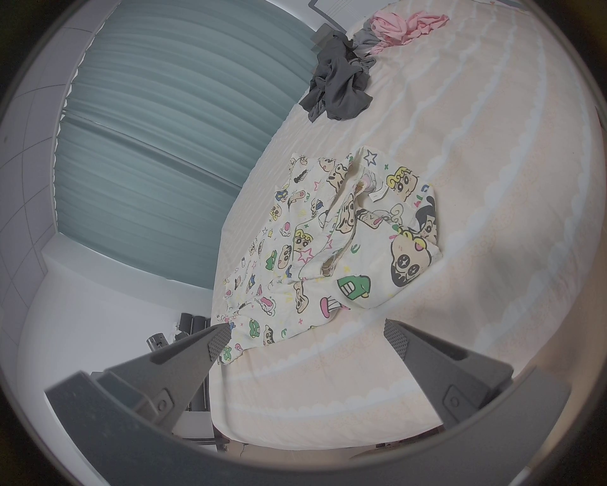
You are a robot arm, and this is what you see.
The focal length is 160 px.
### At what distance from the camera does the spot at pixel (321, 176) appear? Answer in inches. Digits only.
11.6

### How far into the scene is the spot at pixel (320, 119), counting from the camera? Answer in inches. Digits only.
18.1

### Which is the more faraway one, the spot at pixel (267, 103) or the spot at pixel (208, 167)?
spot at pixel (208, 167)

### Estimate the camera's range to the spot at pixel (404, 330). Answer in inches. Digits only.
2.7

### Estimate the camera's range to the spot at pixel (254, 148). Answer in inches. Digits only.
53.4

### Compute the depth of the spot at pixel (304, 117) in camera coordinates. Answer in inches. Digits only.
24.2

